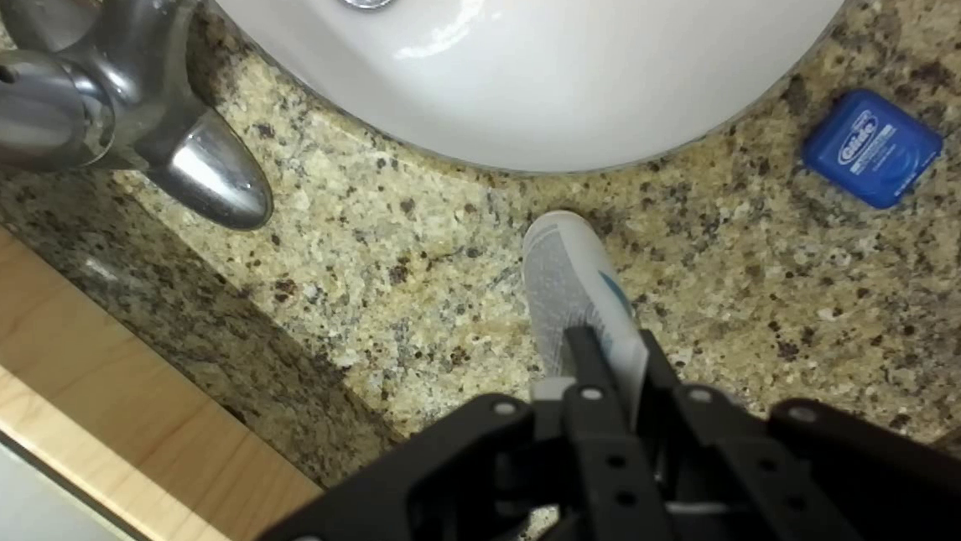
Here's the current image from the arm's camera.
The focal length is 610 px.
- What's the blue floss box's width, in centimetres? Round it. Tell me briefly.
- Something like 5 cm.
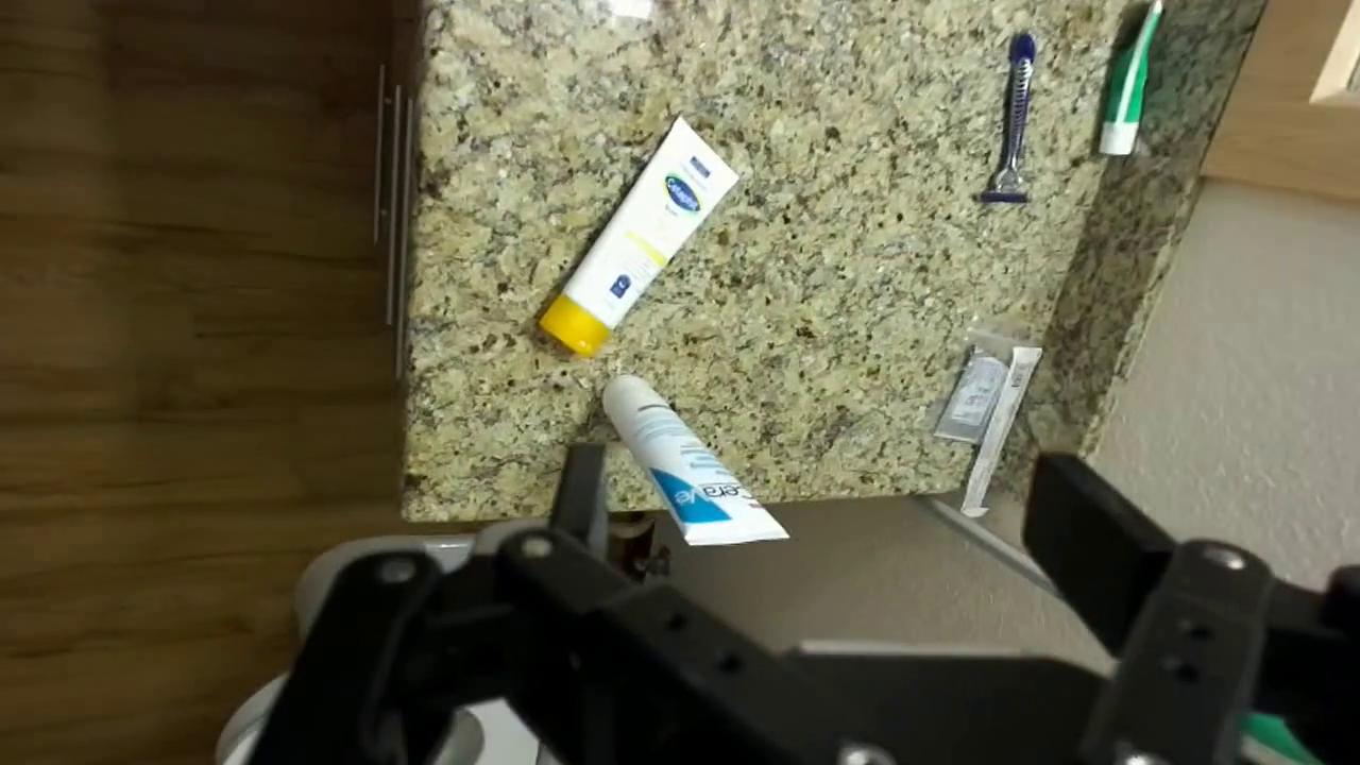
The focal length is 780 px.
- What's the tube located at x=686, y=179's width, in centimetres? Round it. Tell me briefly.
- Something like 5 cm.
